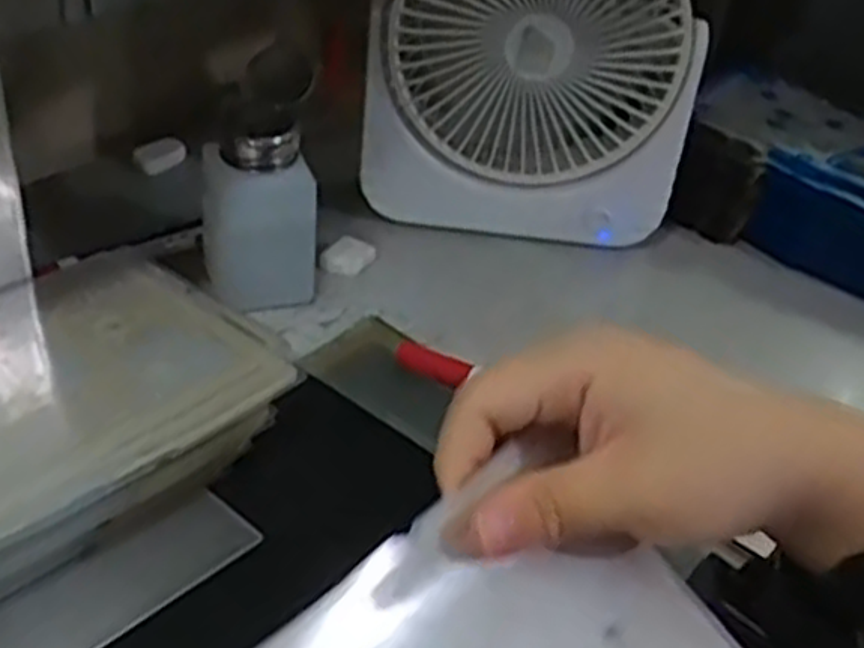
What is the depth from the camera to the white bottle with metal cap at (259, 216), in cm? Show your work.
Edge pixels: (297, 148), (297, 304)
True span parallel to the image plane ≈ 8.2 cm
Span in the image = 304 - 148 = 156 px
Focal length ≈ 1000 px
Distance from the camera = focal length × true span / span in the image = 1000 × 8.2 / 156 = 52.6 cm
